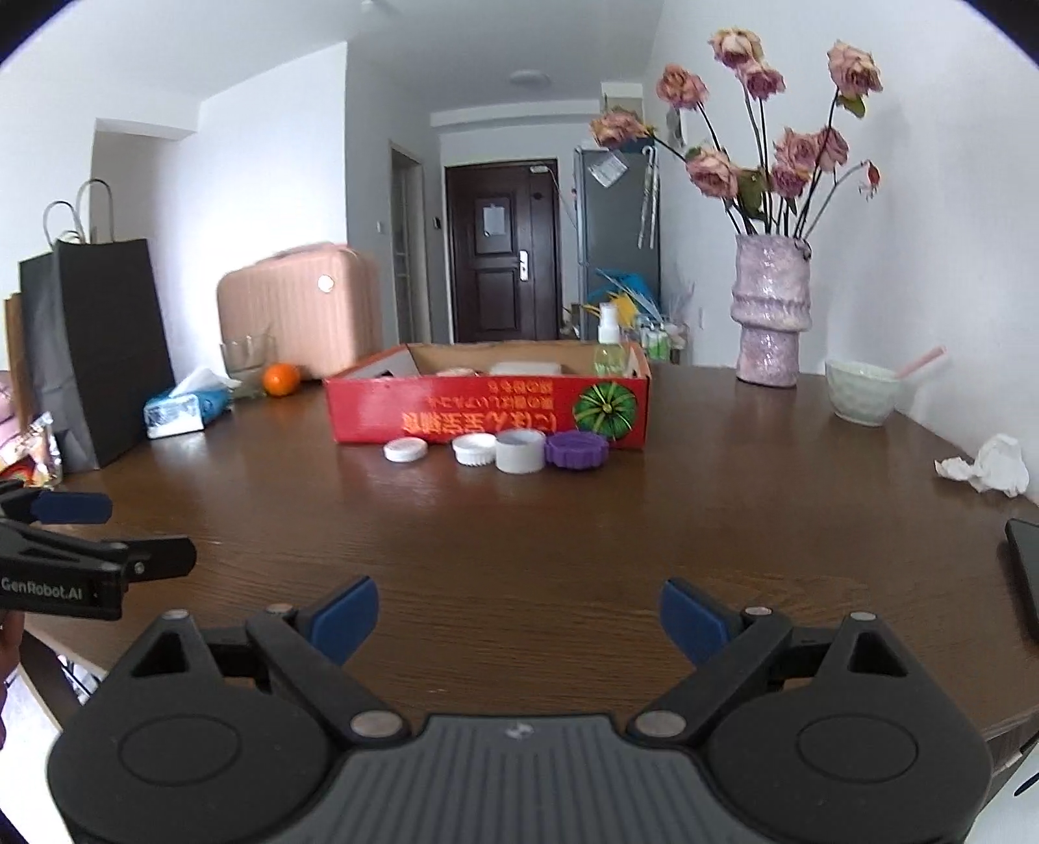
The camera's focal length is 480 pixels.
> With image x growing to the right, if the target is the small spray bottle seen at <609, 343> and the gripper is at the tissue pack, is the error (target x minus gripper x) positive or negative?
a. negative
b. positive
b
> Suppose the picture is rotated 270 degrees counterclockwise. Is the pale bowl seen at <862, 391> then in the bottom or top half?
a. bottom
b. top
a
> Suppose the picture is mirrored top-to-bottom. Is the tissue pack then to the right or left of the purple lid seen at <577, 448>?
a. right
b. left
b
